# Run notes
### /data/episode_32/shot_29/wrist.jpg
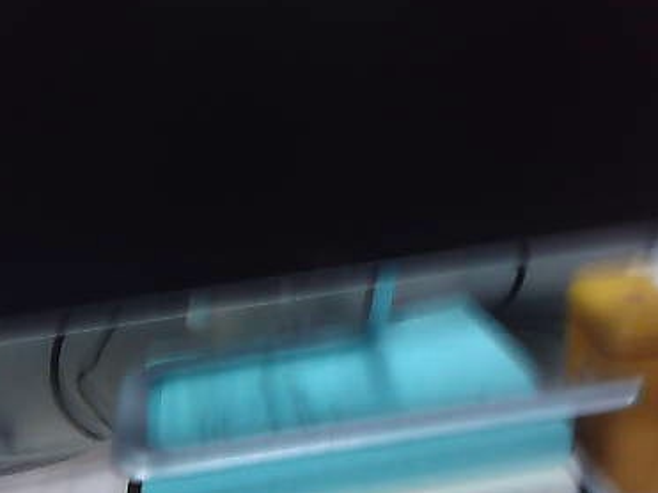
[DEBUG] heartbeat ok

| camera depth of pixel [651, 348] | 54.1 centimetres. |
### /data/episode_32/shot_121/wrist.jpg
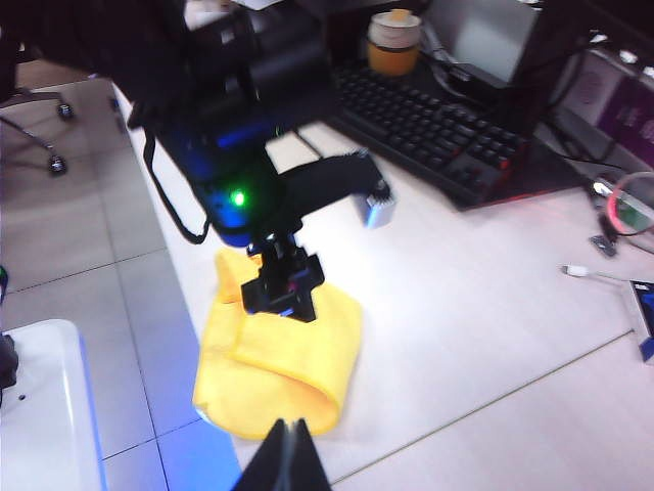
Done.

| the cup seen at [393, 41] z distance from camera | 75.6 centimetres. |
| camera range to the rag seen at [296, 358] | 43.0 centimetres. |
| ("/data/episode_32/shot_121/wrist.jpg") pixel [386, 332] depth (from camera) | 50.4 centimetres. |
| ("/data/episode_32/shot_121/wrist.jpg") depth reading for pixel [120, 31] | 22.1 centimetres. |
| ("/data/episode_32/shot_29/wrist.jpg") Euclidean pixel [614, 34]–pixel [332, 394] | 27.4 centimetres. |
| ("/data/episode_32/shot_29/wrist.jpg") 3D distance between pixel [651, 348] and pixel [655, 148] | 12.8 centimetres. |
